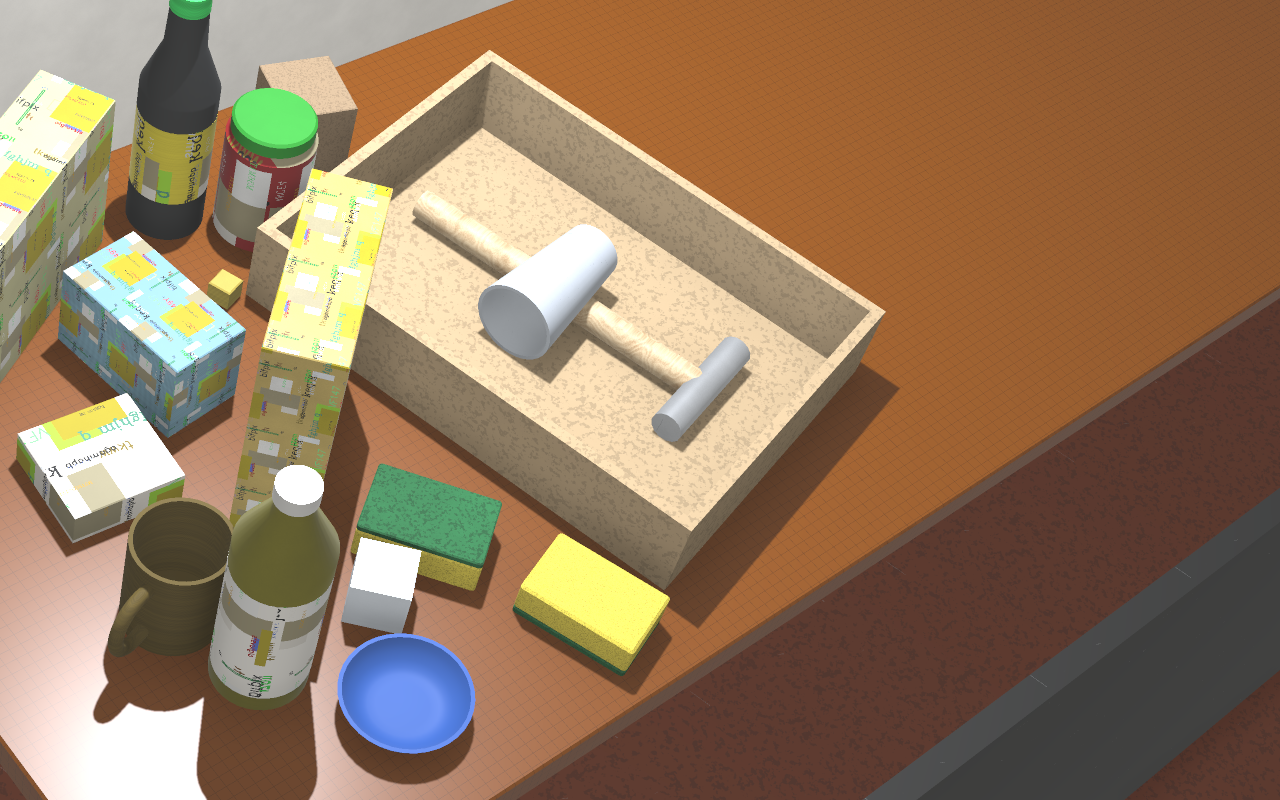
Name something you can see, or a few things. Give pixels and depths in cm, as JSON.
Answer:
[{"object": "sponge", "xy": [430, 523], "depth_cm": 153.6}, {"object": "cube", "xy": [224, 289], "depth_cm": 164.6}]

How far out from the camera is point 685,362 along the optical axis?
1.71 m

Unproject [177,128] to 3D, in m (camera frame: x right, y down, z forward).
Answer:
(-0.342, -0.201, 1.598)

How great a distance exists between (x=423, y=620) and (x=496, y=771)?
0.13 meters

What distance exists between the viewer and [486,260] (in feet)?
5.71

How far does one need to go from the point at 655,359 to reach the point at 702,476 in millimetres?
104

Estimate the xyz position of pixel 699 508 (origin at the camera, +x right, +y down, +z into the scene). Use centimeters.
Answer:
(4.3, 7.8, 155.5)

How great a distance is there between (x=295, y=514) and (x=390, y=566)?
19.1 centimetres

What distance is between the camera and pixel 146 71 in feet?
5.21

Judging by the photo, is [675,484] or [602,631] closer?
[602,631]

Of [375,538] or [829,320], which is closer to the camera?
[375,538]

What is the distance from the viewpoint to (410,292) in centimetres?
171.4

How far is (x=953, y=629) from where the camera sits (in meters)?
2.42

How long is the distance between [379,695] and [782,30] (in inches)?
33.72

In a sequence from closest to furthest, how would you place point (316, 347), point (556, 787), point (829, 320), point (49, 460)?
point (316, 347), point (49, 460), point (829, 320), point (556, 787)

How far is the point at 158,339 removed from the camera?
1526 millimetres

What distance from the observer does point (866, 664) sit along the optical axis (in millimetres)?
2363

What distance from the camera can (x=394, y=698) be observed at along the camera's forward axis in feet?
4.83
